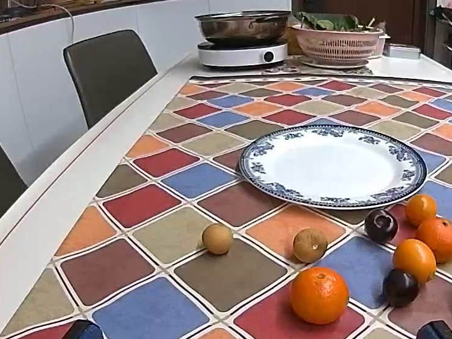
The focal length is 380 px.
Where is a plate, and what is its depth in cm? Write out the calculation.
Location: (326, 166)
Edge pixels: (240, 161), (426, 171)
Apparent size = sqrt((426 - 240)**2 + (171 - 161)**2) = 186 px
True size ~ 21.8 cm
Distance from the camera = focal length * true size / apparent size = 380 * 21.8 / 186 = 44.5 cm
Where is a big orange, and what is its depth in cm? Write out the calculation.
Location: (320, 293)
Edge pixels: (290, 295), (348, 295)
Apparent size = 348 - 290 = 58 px
True size ~ 3.8 cm
Distance from the camera = focal length * true size / apparent size = 380 * 3.8 / 58 = 24.9 cm
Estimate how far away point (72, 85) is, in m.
1.285
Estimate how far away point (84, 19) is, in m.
1.317
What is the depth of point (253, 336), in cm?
24.5
